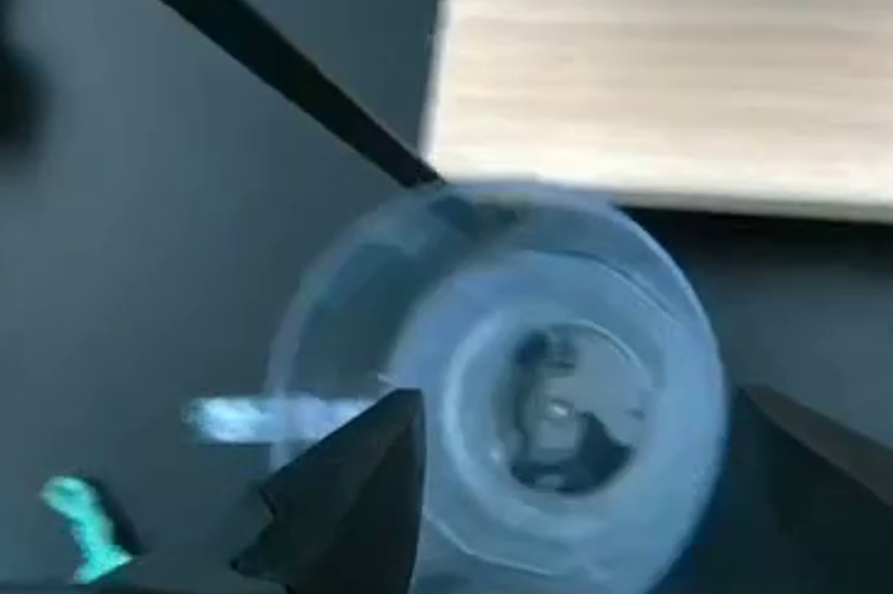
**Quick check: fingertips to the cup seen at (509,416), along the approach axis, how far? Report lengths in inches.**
3.0

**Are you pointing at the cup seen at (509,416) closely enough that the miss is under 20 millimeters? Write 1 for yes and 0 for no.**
0

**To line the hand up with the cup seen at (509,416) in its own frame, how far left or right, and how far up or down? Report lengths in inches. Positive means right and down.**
-0.3, 1.7

